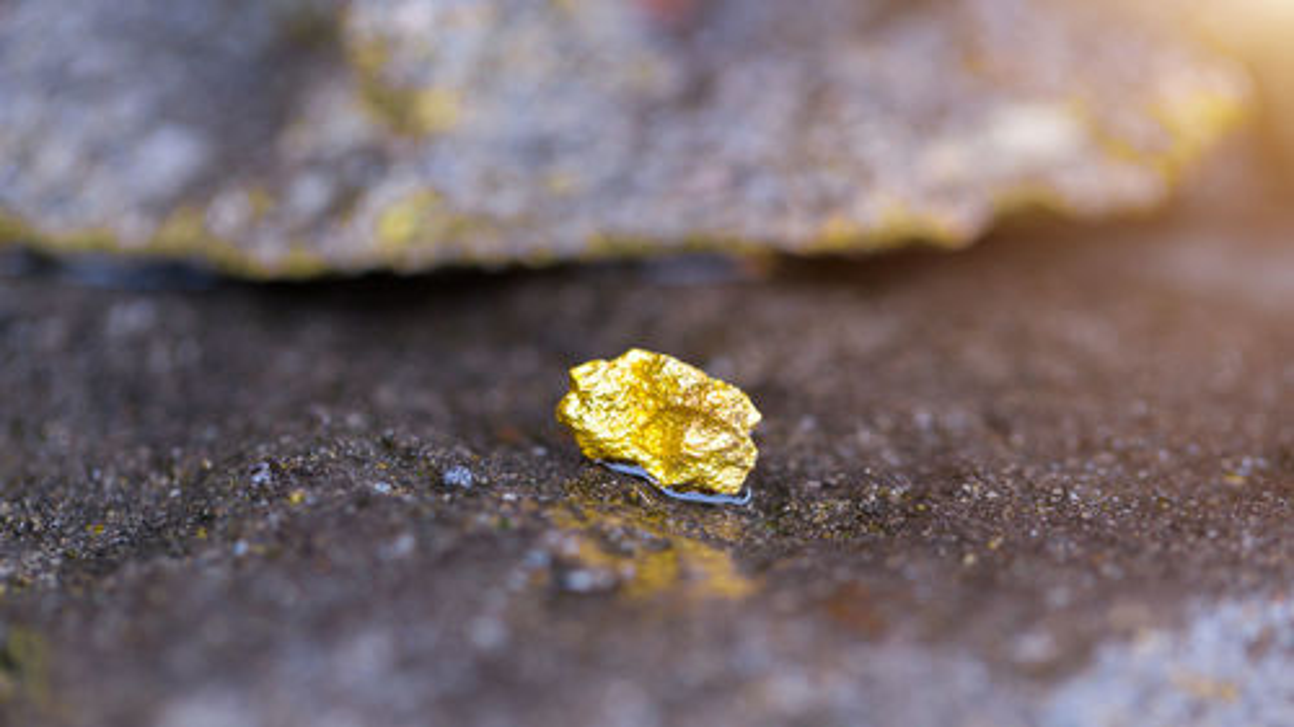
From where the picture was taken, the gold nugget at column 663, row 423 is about 11 cm away.
